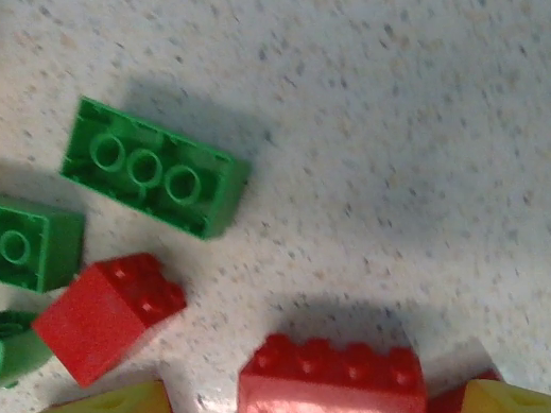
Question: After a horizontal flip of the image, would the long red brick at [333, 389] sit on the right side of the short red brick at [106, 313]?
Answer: no

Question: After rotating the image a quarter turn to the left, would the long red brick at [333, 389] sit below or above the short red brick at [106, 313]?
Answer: above

